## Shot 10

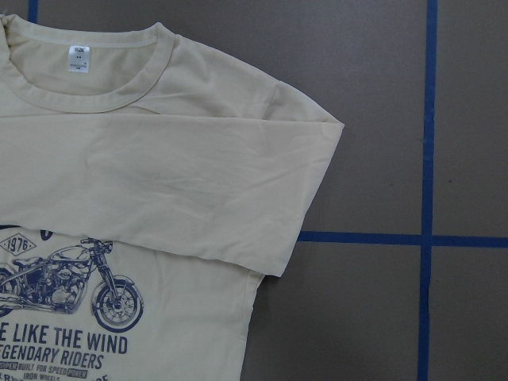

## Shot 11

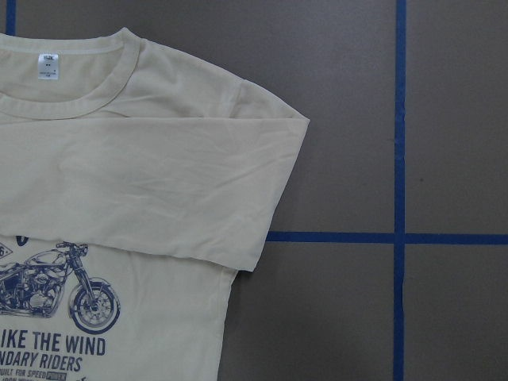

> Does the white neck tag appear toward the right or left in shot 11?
left
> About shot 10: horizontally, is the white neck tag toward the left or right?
left
